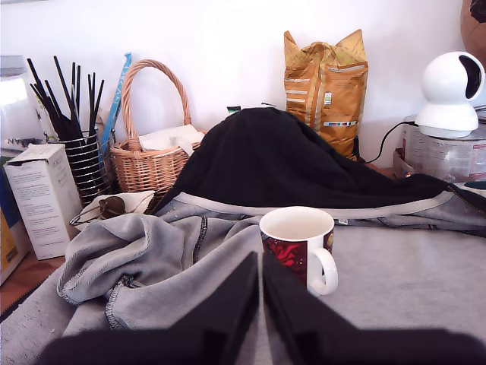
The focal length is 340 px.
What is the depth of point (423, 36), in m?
0.65
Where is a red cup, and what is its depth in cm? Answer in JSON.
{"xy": [297, 248], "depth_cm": 36.1}
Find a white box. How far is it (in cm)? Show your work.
Pixel: (43, 197)
Edges: (31, 144), (63, 255)
Apparent span = sqrt((63 - 31)^2 + (255 - 144)^2) = 116 px
True span: about 17.7 cm
Depth = focal length * true span / apparent span = 340 * 17.7 / 116 = 51.9 cm
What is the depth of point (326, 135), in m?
0.65
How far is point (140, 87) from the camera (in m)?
0.72
